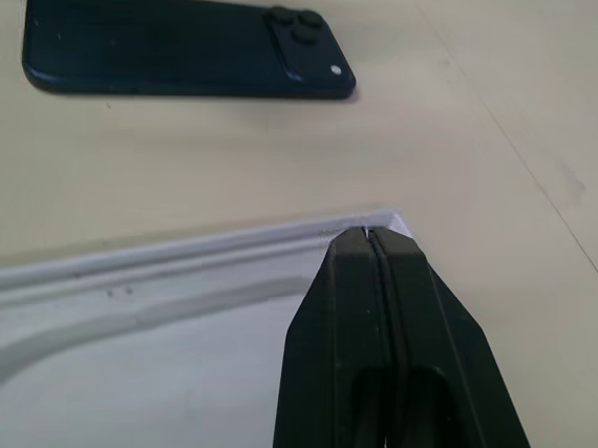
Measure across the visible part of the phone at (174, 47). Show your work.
Actual size ≈ 16.5 cm
Edges: (24, 34), (346, 63)
Size in the image = √((346 − 24)² + (63 − 34)²) = 323 px
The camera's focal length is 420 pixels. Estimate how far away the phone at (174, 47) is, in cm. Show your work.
Depth = focal length × actual size ÷ size in the image = 420 × 16.5 ÷ 323 = 21.5 cm
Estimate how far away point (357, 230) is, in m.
0.091
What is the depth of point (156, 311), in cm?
14.6
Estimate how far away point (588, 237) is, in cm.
25.2
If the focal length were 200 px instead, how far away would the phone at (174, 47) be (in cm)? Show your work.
Depth = focal length × actual size ÷ size in the image = 200 × 16.5 ÷ 323 = 10.2 cm
